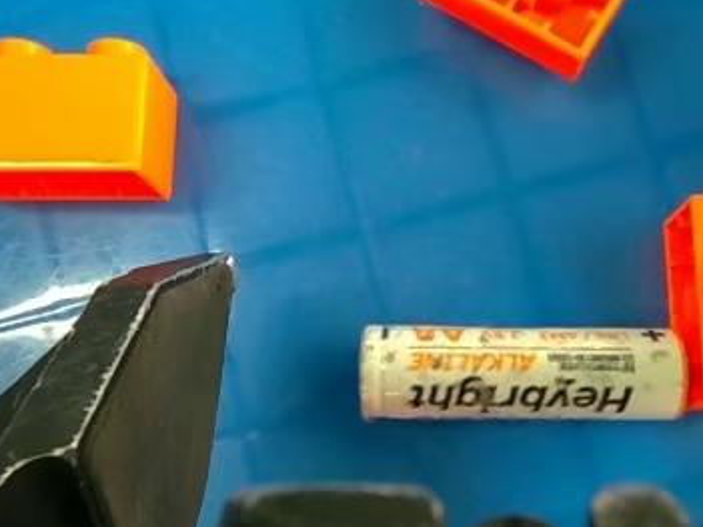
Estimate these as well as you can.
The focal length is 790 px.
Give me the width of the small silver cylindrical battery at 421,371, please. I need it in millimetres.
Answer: 13
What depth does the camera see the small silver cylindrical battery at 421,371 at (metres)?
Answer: 0.114
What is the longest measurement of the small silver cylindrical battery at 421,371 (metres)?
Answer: 0.047
